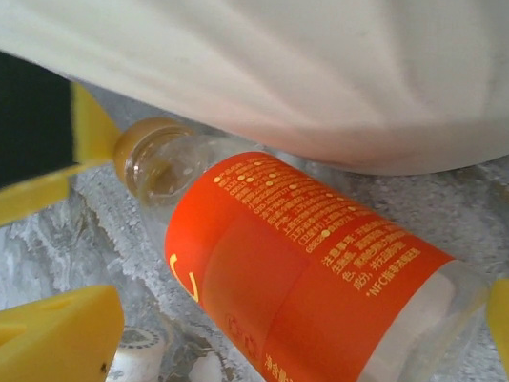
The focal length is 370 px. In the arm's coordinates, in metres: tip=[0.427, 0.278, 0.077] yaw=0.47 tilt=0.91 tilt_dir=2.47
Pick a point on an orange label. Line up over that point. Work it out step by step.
Orange label: pixel (295, 268)
Going straight down, the gripper lands at: (304, 300)
Offset right in the image: about 0.000 m
Offset up in the image: about 0.008 m
Image right, in the arm's axes = (cos(yaw), sin(yaw)) = (cos(0.47), sin(0.47)) = (0.892, 0.453)
Image up, in the arm's axes = (-sin(yaw), cos(yaw)) = (-0.453, 0.892)
Move = offset right * image right + offset up * image up = 0.000 * (0.892, 0.453) + 0.008 * (-0.453, 0.892) = (-0.004, 0.007) m
New position = tip + move = (0.427, 0.278) + (-0.004, 0.007) = (0.423, 0.285) m
Distance to move = sqrt((-0.004)^2 + 0.007^2) = 0.008 m
Lined up before moving (within 0.02 m)? 0.008 < 0.02, so yes
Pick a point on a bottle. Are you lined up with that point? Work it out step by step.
Bottle: pixel (325, 292)
Going straight down, the gripper lands at: (304, 300)
Offset right in the image: about 0.008 m
Offset up in the image: about 0.002 m
Image right, in the arm's axes = (cos(yaw), sin(yaw)) = (cos(0.47), sin(0.47)) = (0.892, 0.453)
Image up, in the arm's axes = (-sin(yaw), cos(yaw)) = (-0.453, 0.892)
Move = offset right * image right + offset up * image up = 0.008 * (0.892, 0.453) + 0.002 * (-0.453, 0.892) = (0.006, 0.005) m
New position = tip + move = (0.427, 0.278) + (0.006, 0.005) = (0.433, 0.283) m
Distance to move = sqrt(0.006^2 + 0.005^2) = 0.008 m
Lined up (within 0.02 m)? 0.008 < 0.02, so yes
